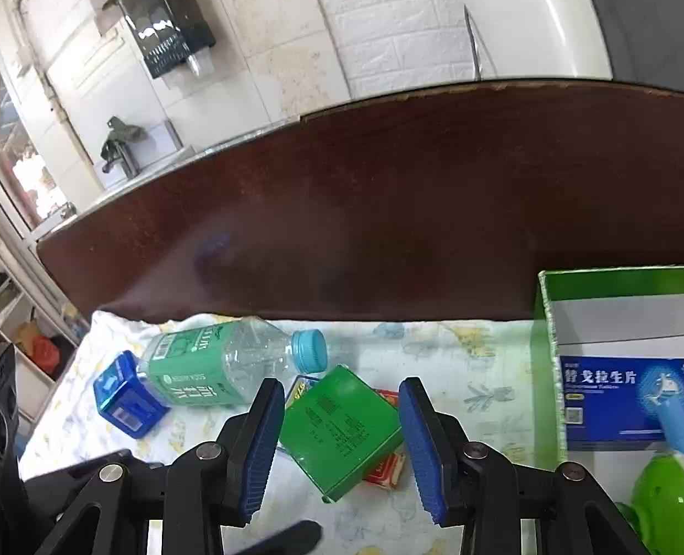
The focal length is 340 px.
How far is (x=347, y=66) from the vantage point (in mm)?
579

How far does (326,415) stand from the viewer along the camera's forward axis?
0.574 ft

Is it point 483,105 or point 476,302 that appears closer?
point 483,105

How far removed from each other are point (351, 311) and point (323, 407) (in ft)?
0.258

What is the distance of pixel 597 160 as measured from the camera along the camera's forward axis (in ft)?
0.402

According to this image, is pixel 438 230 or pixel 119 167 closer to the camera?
pixel 438 230

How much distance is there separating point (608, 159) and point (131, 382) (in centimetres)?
35.2

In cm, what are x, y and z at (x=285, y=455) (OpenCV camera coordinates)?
(-3.8, 11.8, 20.1)

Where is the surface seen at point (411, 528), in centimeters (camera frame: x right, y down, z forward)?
(3.8, 13.5, 14.3)

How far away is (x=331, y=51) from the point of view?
56.0 centimetres

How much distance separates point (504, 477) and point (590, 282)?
14.7 cm

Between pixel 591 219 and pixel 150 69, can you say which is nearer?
pixel 591 219

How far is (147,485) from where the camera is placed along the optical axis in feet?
0.204

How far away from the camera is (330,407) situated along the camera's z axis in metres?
0.178

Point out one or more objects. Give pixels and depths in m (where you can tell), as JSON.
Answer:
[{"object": "green tray", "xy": [545, 341]}, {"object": "green box", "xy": [341, 432], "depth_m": 0.164}]

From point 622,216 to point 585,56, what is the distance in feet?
0.394

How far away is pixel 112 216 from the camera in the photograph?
0.805ft

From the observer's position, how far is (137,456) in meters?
0.230
